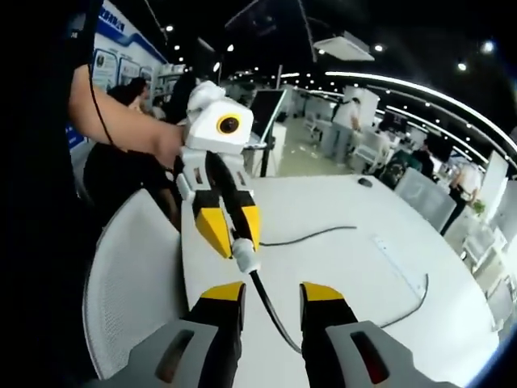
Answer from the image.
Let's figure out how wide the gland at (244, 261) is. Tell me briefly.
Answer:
The real-world width of the gland at (244, 261) is close to 18 mm.
